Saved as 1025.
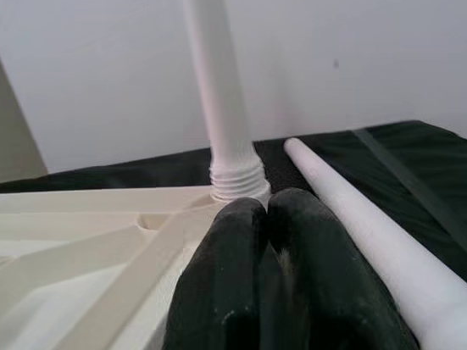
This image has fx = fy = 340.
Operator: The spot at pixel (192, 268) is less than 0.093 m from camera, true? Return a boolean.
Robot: true
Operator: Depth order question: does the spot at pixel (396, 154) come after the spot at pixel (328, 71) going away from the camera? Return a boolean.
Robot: false
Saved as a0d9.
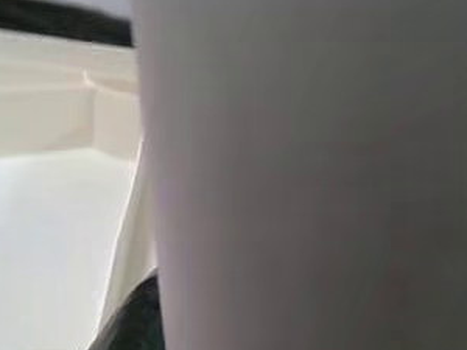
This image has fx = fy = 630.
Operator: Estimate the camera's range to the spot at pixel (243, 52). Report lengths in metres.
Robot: roughly 0.048 m
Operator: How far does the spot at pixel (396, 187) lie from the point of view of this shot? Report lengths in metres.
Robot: roughly 0.046 m
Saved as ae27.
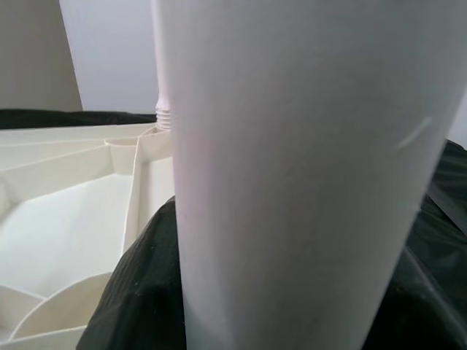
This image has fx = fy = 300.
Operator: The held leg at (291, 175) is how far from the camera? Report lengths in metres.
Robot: roughly 0.050 m
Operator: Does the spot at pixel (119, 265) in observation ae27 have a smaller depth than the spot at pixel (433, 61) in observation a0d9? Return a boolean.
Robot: false
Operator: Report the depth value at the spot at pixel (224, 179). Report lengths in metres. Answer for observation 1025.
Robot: roughly 0.285 m
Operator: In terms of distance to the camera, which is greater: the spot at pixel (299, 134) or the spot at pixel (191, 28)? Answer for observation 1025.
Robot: the spot at pixel (299, 134)
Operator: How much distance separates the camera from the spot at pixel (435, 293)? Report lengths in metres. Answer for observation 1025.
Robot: roughly 0.175 m
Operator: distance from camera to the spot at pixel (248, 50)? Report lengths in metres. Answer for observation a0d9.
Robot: roughly 0.048 m
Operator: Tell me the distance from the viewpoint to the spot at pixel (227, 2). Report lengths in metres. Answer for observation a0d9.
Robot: roughly 0.048 m
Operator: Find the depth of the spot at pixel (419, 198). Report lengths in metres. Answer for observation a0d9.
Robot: roughly 0.046 m
